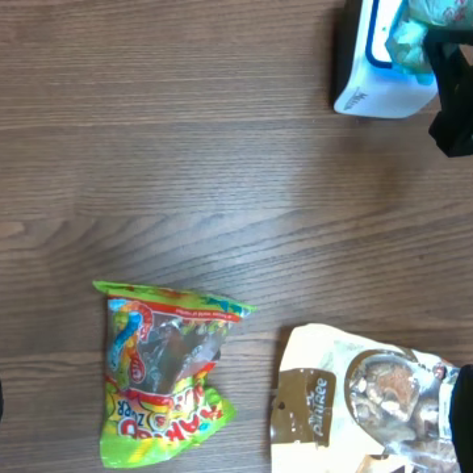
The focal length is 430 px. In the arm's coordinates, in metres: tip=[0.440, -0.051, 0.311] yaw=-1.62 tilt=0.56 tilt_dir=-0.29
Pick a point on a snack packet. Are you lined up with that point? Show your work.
Snack packet: at (170, 323)
Going straight down, the gripper lands at: (171, 301)
Offset right in the picture ≈ 0.000 m
Offset up in the picture ≈ -0.018 m
Picture right, in the arm's axes = (cos(yaw), sin(yaw)) = (cos(-1.62), sin(-1.62)) = (-0.049, -0.999)
Picture up, in the arm's axes = (-sin(yaw), cos(yaw)) = (0.999, -0.049)
Move = offset right × picture right + offset up × picture up = 0.000 × (-0.049, -0.999) + (-0.018) × (0.999, -0.049) = (-0.018, 0.001) m
New position = tip + move = (0.440, -0.051) + (-0.018, 0.001) = (0.422, -0.050) m
Length of the move = √((-0.018)² + 0.001²) = 0.018 m
Lined up (within 0.02 m)? 0.018 < 0.02, so yes
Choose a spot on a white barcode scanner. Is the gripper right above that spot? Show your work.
White barcode scanner: at (380, 92)
Going straight down, the gripper lands at: (171, 301)
Offset right in the picture ≈ 0.190 m
Offset up in the picture ≈ 0.194 m
Picture right, in the arm's axes = (cos(yaw), sin(yaw)) = (cos(-1.62), sin(-1.62)) = (-0.049, -0.999)
Picture up, in the arm's axes = (-sin(yaw), cos(yaw)) = (0.999, -0.049)
Move = offset right × picture right + offset up × picture up = 0.190 × (-0.049, -0.999) + 0.194 × (0.999, -0.049) = (0.184, -0.199) m
New position = tip + move = (0.440, -0.051) + (0.184, -0.199) = (0.624, -0.250) m
Length of the move = √(0.184² + (-0.199)²) = 0.271 m
Lined up (within 0.02 m)? 0.271 ≥ 0.02, so no
